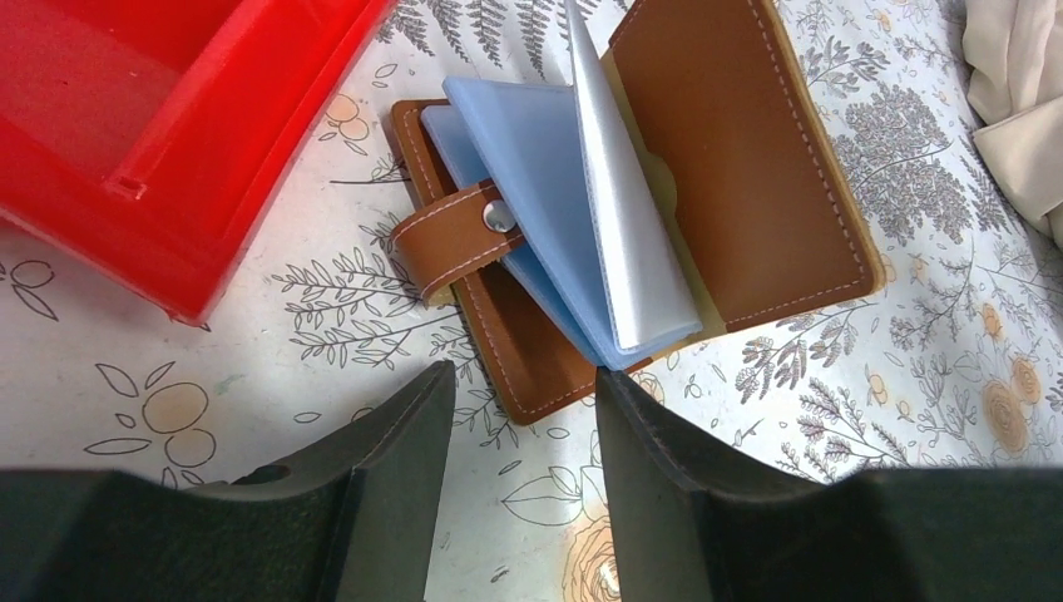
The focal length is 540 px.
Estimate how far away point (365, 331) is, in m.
0.147
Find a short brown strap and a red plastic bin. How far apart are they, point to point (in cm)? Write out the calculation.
Short brown strap: at (444, 238), depth ≈ 14.2 cm
Red plastic bin: at (108, 126), depth ≈ 13.0 cm
Offset across the image ≈ 8.5 cm
Depth offset = 14.2 - 13.0 = 1.2 cm
Straight-line distance = √(offset across the image² + depth offset²) = √(8.5² + 1.2²) = 8.6 cm
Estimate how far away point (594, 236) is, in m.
0.145
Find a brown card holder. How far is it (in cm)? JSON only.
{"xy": [776, 253], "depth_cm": 13.0}
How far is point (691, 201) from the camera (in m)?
0.150
